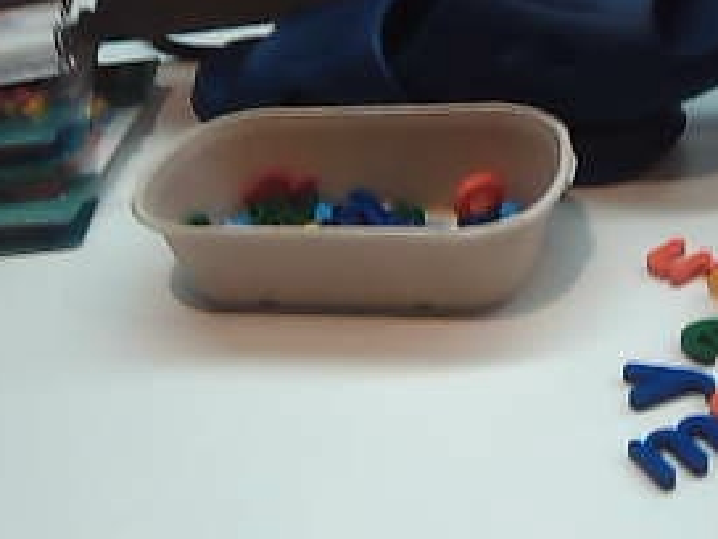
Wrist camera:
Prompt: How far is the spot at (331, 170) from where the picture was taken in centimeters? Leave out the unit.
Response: 58.3

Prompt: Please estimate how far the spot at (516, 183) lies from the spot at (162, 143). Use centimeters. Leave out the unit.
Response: 23.4

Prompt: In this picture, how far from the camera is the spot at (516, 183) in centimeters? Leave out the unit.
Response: 54.7

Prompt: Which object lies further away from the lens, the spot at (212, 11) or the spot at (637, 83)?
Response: spot at (212, 11)

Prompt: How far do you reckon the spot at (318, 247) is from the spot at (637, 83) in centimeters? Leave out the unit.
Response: 16.8

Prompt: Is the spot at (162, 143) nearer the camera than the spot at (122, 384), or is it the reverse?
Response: spot at (122, 384)

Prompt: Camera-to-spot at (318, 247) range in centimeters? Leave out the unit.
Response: 48.9

